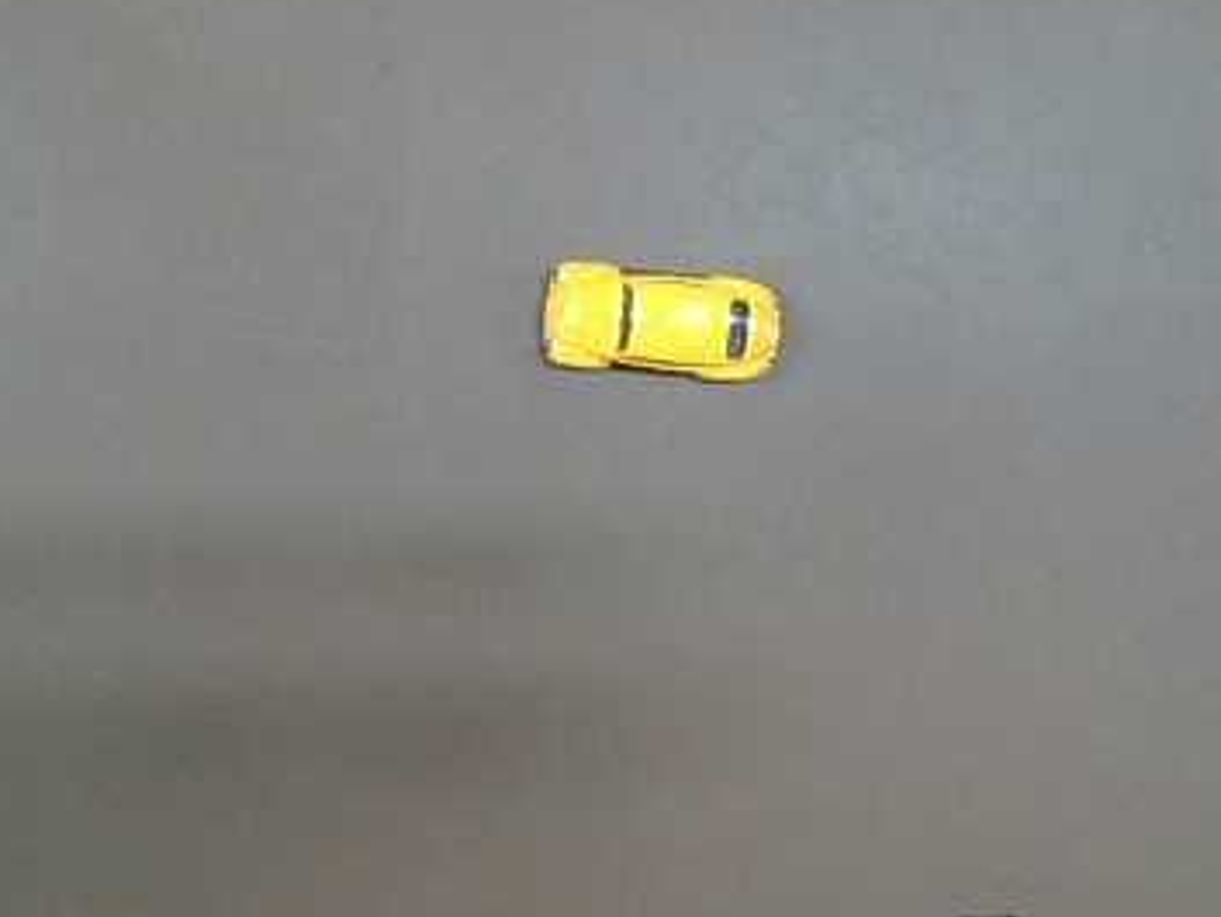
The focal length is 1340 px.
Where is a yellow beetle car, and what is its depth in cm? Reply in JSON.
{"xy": [613, 320], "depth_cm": 58.4}
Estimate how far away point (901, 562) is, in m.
0.618
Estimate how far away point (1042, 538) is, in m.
0.617
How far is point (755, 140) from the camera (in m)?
0.602
